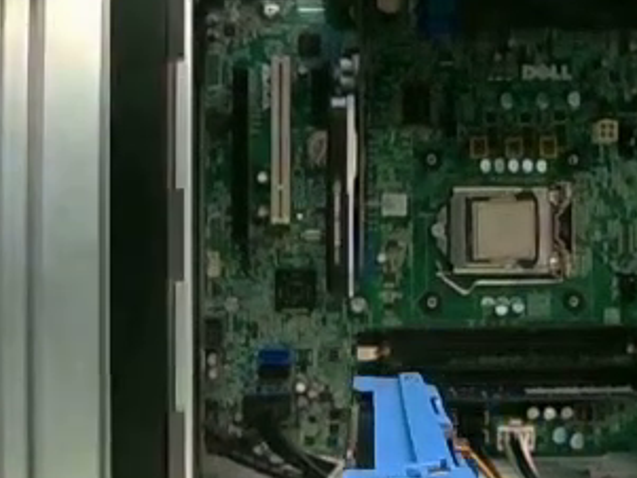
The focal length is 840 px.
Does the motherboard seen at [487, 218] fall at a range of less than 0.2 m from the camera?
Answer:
No.
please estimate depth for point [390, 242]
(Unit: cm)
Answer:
43.9 cm.
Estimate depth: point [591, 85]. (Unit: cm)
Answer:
43.8 cm.
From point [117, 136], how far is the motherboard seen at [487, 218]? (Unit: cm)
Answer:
21.4 cm.
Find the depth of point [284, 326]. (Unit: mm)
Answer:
439 mm.
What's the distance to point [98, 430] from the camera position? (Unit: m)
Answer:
0.460 m.
